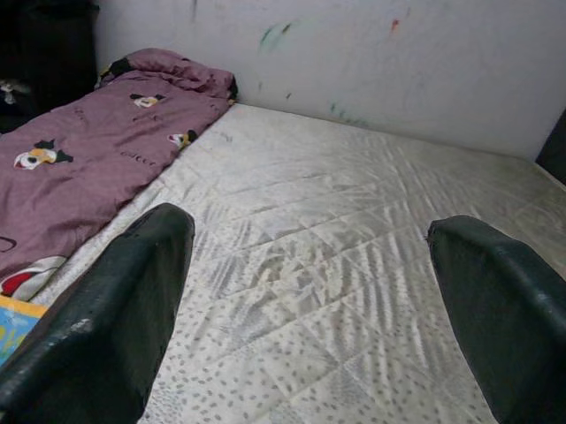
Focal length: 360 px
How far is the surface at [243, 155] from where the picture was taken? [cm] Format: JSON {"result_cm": 104.7}
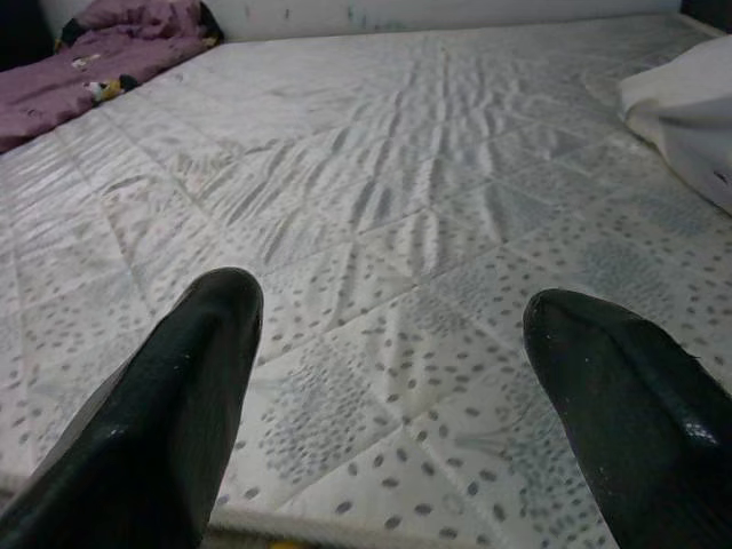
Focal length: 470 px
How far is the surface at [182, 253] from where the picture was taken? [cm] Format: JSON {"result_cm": 47.5}
